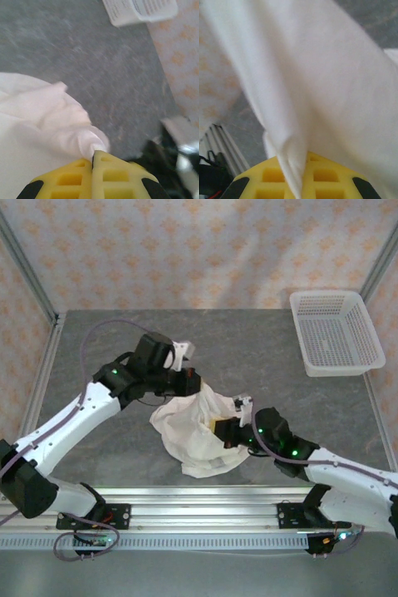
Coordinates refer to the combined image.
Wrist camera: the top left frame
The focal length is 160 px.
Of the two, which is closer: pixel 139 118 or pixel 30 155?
pixel 30 155

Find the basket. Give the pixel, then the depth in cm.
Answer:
[142, 10], 59.8 cm

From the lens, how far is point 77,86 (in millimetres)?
384

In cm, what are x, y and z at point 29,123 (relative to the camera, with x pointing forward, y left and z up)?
(24.4, 10.7, -3.6)

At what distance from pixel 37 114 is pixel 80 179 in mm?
202

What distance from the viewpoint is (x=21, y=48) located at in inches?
12.49

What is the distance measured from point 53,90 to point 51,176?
0.221 meters

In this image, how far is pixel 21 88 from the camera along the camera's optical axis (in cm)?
29.7

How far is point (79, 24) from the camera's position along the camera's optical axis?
0.419 m

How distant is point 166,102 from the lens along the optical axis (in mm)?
614

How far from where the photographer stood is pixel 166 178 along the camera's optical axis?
0.180m

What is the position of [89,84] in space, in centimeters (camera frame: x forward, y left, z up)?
(40.6, 2.6, 3.7)

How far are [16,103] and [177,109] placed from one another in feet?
1.964

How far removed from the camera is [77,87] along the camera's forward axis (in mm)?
384

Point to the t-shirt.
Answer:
(22, 116)

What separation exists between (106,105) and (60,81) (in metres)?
0.138

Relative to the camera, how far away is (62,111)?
0.911 feet

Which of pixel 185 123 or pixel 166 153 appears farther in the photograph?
pixel 166 153

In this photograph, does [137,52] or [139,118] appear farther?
[137,52]
